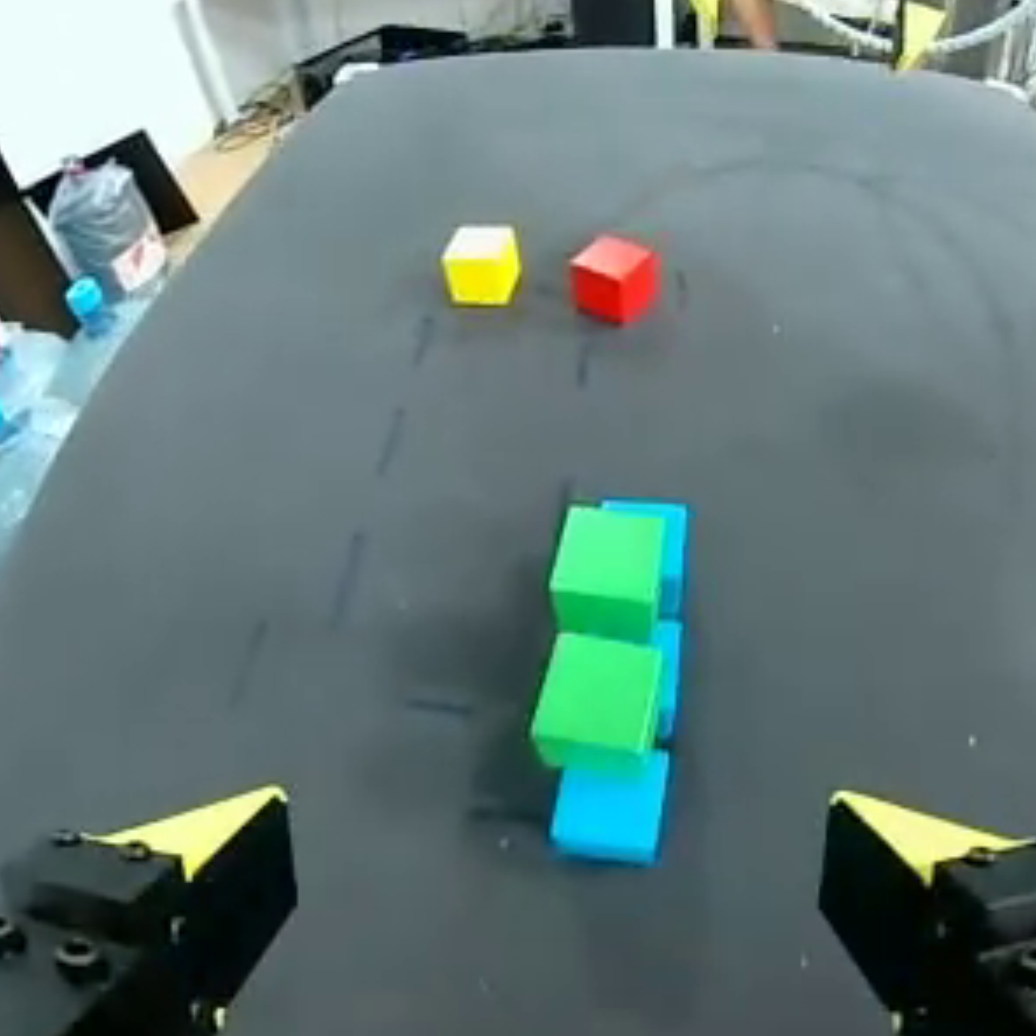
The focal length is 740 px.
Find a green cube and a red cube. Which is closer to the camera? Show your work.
Green cube: pixel (596, 701), depth ≈ 19.0 cm
Red cube: pixel (610, 274), depth ≈ 33.7 cm
Compare the depths: 19.0 < 33.7
Closer: green cube
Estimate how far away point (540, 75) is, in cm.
57.0
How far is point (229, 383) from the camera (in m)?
0.37
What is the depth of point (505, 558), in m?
0.29
